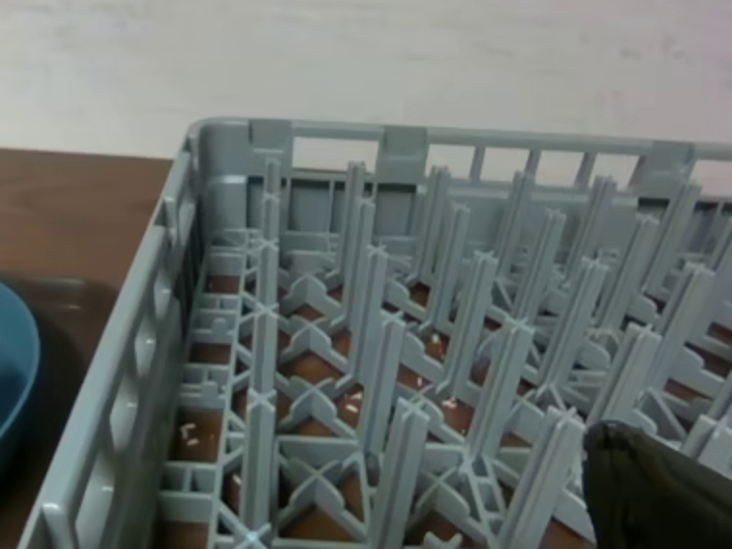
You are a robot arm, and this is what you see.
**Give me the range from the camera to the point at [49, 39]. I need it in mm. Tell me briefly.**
The camera sees the point at [49, 39] at a depth of 522 mm.

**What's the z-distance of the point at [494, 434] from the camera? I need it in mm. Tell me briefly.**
Seen from the camera, the point at [494, 434] lies at a depth of 310 mm.

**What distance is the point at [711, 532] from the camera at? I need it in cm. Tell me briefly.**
The point at [711, 532] is at a depth of 7.7 cm.

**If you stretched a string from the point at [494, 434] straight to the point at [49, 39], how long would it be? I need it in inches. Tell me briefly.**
The distance from the point at [494, 434] to the point at [49, 39] is 19.6 in.

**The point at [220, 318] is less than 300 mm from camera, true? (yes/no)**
no

